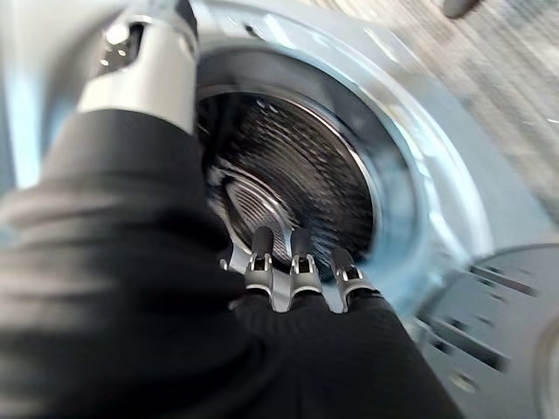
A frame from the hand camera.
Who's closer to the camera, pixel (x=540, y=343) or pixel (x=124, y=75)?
Pixel (x=124, y=75)
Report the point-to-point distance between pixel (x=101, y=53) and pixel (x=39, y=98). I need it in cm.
Roughly 14.5 cm
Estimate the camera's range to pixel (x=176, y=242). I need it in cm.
Roughly 6.2 cm
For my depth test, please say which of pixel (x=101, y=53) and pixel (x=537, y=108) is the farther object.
Pixel (x=537, y=108)
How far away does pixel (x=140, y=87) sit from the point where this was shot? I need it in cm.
Roughly 8.0 cm
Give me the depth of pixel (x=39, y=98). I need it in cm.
Roughly 18.4 cm
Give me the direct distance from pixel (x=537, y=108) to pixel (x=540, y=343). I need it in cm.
Roughly 47.1 cm
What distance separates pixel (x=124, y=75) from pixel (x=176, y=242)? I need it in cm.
Roughly 5.4 cm
